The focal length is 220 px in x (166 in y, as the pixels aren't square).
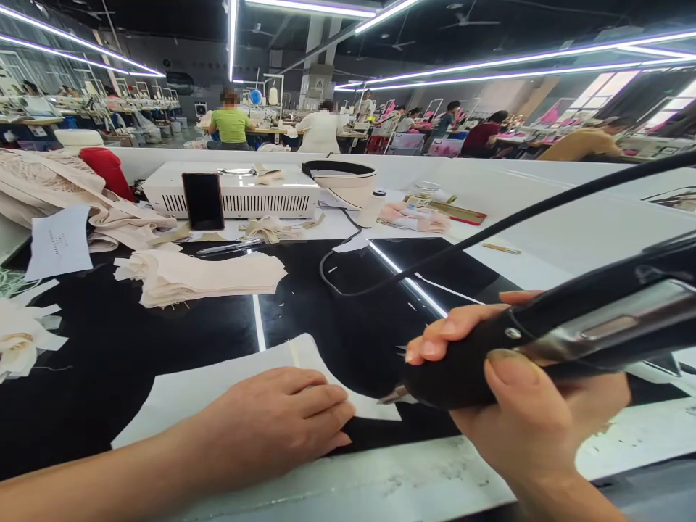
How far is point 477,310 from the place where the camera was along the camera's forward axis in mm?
165

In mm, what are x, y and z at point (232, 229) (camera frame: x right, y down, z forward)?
(-260, -99, 469)

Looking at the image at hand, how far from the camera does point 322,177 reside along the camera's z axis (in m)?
0.601

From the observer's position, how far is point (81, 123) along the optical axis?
210.5cm

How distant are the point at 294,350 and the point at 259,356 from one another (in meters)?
0.043

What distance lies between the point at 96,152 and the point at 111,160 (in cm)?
3.1

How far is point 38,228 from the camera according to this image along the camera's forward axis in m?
0.230

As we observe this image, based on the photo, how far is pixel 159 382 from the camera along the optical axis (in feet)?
0.586

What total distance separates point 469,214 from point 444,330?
801 millimetres

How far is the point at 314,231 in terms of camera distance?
0.525 metres

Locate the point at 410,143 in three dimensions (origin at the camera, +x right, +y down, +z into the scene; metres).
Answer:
(1.165, -3.141, 5.143)

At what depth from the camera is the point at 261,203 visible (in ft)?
1.633

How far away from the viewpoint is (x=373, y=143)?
5.627 metres

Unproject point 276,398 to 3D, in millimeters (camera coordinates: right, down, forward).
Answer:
(-55, 144, 169)

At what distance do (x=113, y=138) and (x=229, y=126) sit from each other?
230.6cm

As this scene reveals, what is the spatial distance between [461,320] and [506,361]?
40 mm

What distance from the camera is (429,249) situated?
692 mm

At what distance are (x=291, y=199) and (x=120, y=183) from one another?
413mm
